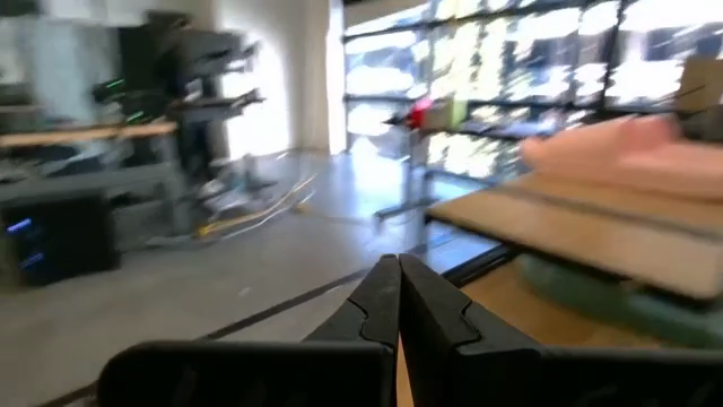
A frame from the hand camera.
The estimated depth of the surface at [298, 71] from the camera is 4.2 metres.
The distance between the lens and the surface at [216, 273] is 2.0 metres.
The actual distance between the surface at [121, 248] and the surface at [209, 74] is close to 1.3 metres.
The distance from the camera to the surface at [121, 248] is 2.2 metres.
